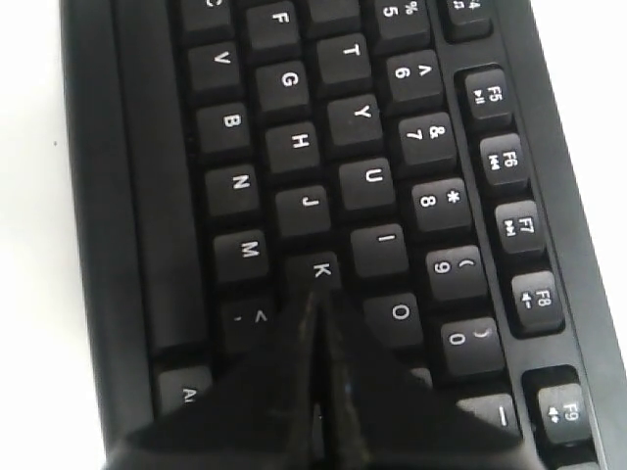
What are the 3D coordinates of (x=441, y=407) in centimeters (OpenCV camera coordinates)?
(1.7, 2.6, 6.6)

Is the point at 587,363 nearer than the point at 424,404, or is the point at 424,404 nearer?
the point at 424,404

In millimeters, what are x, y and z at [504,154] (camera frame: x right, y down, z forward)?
(53, -17, 134)

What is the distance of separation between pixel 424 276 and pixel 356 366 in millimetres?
57

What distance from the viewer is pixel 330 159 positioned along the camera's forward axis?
0.139m

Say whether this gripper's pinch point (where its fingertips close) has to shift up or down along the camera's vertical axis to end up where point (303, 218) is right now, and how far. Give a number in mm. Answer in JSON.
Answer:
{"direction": "up", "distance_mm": 33}

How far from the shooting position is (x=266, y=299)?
13.3cm

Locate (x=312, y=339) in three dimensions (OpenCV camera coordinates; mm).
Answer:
(0, 24, 92)

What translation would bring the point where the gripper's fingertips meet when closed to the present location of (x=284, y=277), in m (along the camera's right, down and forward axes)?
(-0.009, -0.016, 0.013)

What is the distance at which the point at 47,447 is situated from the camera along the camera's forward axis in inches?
5.84

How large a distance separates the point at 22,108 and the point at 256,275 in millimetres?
104

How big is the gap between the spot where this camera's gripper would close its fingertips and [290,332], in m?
0.031

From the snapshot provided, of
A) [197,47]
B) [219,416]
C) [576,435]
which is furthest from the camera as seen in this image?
[197,47]

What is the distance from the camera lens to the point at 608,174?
0.502ft

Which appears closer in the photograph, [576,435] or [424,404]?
[424,404]

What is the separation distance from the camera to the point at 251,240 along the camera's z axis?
0.135 meters

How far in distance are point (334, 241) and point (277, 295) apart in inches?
0.85

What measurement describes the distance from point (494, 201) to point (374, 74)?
0.163 feet

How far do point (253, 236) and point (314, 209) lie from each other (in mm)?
19

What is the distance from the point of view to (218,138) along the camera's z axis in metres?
0.140

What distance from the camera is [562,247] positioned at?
132 mm

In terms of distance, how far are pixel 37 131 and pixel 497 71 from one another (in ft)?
0.485

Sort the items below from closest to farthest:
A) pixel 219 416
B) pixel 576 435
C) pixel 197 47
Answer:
pixel 219 416 → pixel 576 435 → pixel 197 47

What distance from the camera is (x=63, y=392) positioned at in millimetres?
150

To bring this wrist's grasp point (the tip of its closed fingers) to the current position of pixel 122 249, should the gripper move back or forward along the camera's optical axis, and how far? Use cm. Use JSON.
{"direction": "forward", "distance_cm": 2.1}

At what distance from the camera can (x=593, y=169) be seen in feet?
0.503

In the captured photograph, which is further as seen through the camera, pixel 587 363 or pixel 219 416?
pixel 587 363
